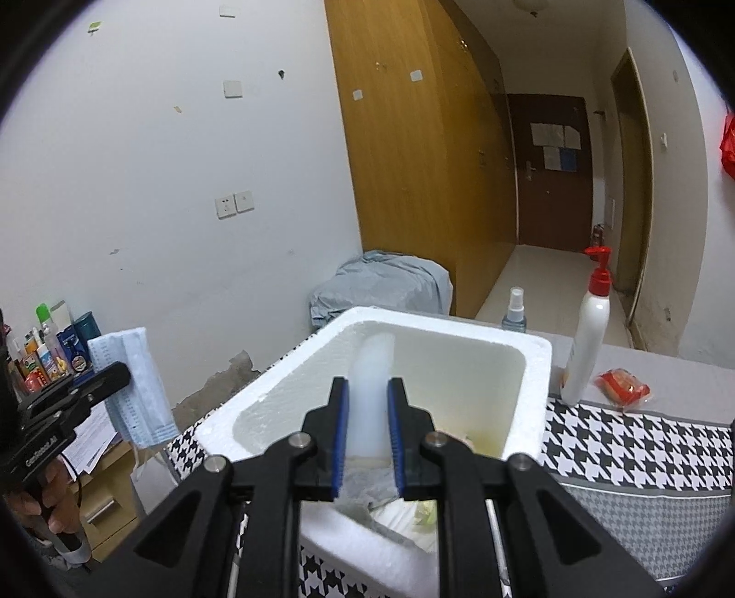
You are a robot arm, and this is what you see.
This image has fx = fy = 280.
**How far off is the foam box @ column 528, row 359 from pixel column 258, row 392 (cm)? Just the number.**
17.6

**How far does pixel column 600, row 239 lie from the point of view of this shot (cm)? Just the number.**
243.6

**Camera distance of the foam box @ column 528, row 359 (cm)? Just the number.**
15.8

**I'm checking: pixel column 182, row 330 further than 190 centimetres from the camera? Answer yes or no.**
no

